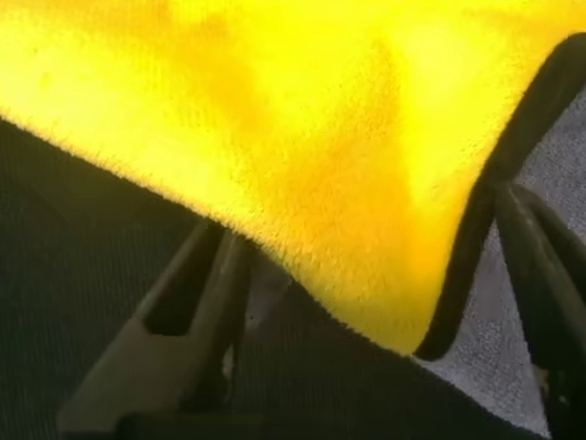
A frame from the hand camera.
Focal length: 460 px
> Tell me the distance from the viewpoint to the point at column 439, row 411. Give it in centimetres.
The point at column 439, row 411 sits about 17.1cm away.
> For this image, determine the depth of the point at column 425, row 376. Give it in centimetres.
I'd estimate 17.0cm.
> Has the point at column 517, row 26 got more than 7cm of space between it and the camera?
yep
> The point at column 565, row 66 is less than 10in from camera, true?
yep
